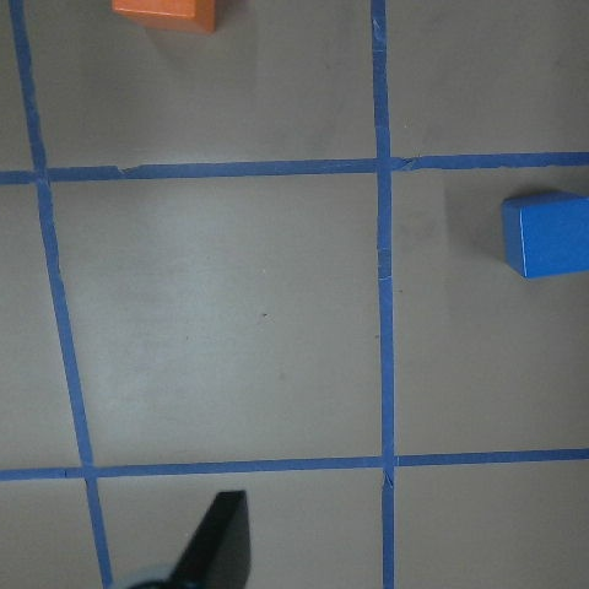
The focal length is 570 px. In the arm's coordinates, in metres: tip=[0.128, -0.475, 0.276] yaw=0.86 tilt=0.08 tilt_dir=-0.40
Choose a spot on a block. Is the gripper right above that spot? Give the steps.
Block: at (549, 227)
Going straight down, the gripper lands at: (382, 302)
Error right in the image ≈ 0.109 m
Error up in the image ≈ 0.058 m
Image right, in the arm's axes = (cos(yaw), sin(yaw)) = (cos(0.86), sin(0.86)) = (0.652, 0.758)
Image up, in the arm's axes = (-sin(yaw), cos(yaw)) = (-0.758, 0.652)
Move = error right × image right + error up × image up = 0.109 × (0.652, 0.758) + 0.058 × (-0.758, 0.652) = (0.027, 0.120) m
New position = tip + move = (0.128, -0.475) + (0.027, 0.120) = (0.155, -0.355) m
Distance to move = √(0.027² + 0.120²) = 0.123 m
Lined up (within 0.02 m)? 0.123 ≥ 0.02, so no
